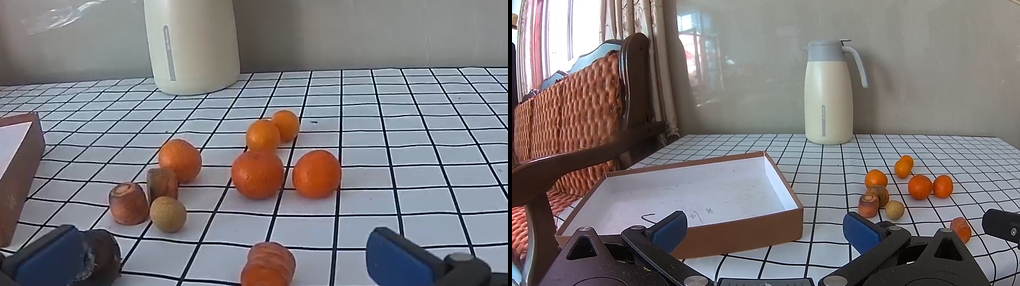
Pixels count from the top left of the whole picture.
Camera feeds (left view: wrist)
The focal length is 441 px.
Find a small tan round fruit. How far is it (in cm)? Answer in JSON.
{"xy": [168, 214], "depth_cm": 31.6}
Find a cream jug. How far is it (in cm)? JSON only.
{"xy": [191, 9], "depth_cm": 59.7}
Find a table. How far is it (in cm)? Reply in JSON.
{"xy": [502, 151], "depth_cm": 36.7}
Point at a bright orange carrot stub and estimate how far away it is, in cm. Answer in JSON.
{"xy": [268, 272], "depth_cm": 24.0}
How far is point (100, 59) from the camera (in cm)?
81.7
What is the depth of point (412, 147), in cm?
40.7
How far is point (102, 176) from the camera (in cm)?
42.6
